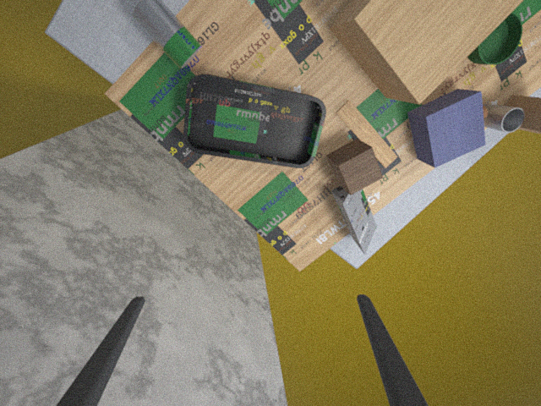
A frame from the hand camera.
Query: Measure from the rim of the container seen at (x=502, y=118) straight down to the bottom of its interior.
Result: ~0.034 m
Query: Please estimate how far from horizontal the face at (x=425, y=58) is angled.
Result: ~0°
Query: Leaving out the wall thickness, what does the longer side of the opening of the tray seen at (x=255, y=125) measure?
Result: ~0.151 m
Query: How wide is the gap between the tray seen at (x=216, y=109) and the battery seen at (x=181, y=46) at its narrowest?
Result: ~0.014 m
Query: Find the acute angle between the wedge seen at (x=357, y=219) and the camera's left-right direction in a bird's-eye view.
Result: ~63°
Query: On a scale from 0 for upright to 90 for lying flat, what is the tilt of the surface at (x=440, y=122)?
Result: ~90°
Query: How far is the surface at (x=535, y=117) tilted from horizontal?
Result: ~90°
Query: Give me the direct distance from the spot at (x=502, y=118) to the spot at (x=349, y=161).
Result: ~0.203 m
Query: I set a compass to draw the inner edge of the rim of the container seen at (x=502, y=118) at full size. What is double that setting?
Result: ~0.028 m
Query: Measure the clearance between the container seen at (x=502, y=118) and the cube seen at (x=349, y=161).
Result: ~0.162 m
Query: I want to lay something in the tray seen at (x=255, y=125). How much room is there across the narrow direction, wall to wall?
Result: ~0.078 m
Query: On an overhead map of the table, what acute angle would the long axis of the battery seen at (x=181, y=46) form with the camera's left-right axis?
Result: ~48°
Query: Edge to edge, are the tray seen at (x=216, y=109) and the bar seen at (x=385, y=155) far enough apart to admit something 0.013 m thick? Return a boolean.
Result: True
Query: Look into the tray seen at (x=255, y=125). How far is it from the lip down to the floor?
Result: ~0.020 m
